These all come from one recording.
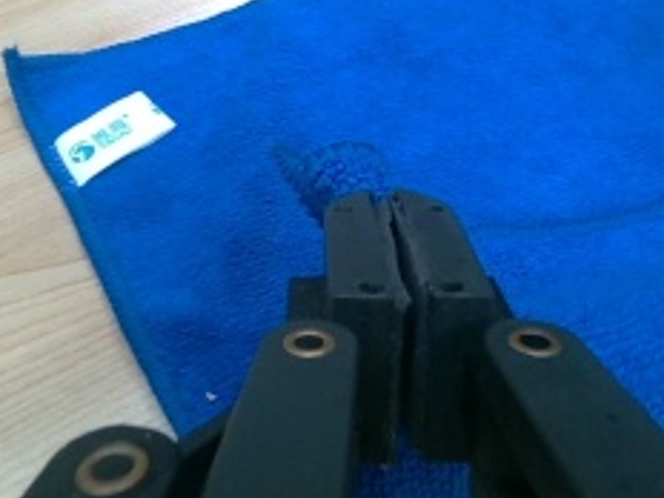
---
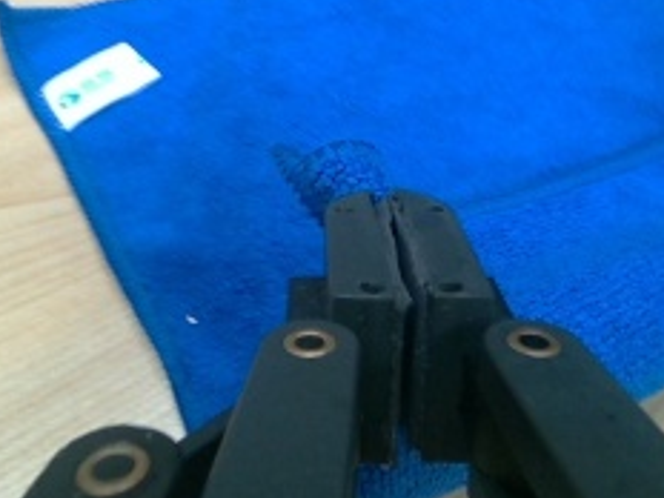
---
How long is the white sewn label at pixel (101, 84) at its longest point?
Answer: About 3.5 cm.
